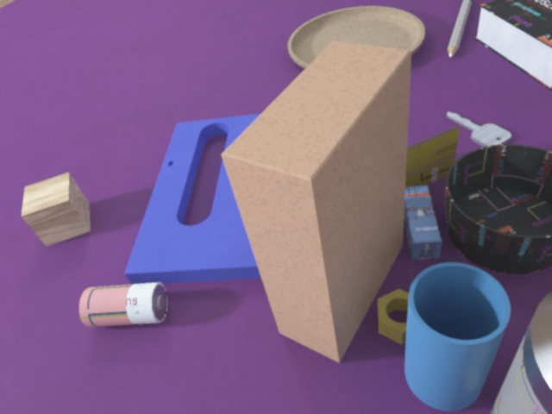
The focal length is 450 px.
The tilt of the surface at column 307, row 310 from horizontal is 90 degrees.
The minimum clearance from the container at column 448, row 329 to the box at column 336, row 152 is 32 millimetres.
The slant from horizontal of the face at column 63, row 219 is 90 degrees.
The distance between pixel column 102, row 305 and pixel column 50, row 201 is 113 millimetres.
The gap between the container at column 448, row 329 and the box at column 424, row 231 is 58 millimetres.
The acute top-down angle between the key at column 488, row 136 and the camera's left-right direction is 58 degrees.
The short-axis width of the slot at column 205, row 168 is 28 millimetres.
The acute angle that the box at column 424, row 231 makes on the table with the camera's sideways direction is 87 degrees.
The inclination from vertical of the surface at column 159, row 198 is 90 degrees.
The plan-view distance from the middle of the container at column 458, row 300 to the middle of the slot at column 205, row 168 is 240 millimetres.
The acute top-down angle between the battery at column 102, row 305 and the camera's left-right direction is 2 degrees.
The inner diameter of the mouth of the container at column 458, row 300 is 37 millimetres.
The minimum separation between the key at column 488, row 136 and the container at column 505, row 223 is 48 millimetres.
